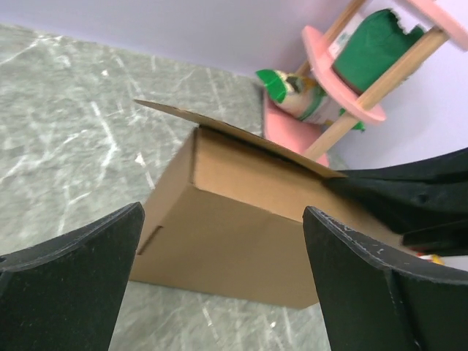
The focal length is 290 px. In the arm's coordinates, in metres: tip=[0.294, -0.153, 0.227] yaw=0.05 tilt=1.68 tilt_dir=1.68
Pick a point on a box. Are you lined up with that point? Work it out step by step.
Box: pixel (223, 234)
Spot straight below the gripper: (117, 332)
Gap right in the image ≈ 0.039 m
Gap up in the image ≈ 0.046 m
Image right, in the arm's axes = (cos(yaw), sin(yaw)) = (cos(0.05), sin(0.05)) = (0.999, 0.050)
Image up, in the arm's axes = (-sin(yaw), cos(yaw)) = (-0.050, 0.999)
Move = gap right · image right + gap up · image up = 0.039 · (0.999, 0.050) + 0.046 · (-0.050, 0.999) = (0.037, 0.048) m
New position = tip + move = (0.294, -0.153) + (0.037, 0.048) = (0.331, -0.105) m
Length of the move = √(0.037² + 0.048²) = 0.061 m
Lined up (within 0.02 m)? 0.061 ≥ 0.02, so no
